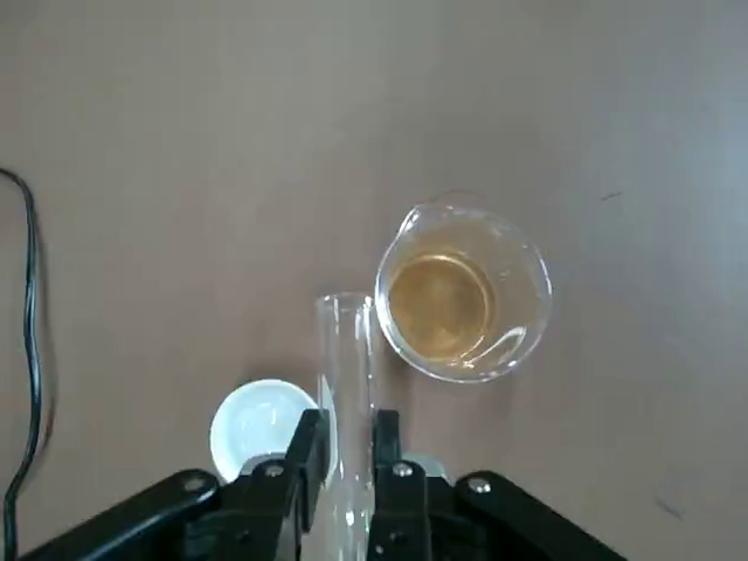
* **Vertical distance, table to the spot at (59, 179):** 0.0 centimetres
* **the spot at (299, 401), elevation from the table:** 2.2 centimetres
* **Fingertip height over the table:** 13.5 centimetres
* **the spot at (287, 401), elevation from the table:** 2.2 centimetres
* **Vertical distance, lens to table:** 29.6 centimetres
